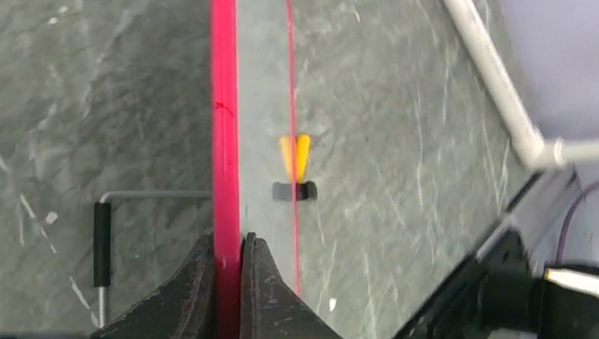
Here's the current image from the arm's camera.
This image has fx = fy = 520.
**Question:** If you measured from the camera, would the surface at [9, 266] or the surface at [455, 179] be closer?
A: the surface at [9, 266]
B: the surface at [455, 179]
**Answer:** A: the surface at [9, 266]

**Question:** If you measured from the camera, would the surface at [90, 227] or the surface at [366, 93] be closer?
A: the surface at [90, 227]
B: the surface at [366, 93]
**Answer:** A: the surface at [90, 227]

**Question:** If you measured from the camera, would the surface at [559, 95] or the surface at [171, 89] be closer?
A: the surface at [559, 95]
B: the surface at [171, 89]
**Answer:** B: the surface at [171, 89]

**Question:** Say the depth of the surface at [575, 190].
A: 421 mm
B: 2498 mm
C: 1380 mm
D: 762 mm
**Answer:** D: 762 mm

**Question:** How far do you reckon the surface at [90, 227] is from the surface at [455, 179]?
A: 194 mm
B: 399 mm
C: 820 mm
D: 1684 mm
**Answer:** B: 399 mm

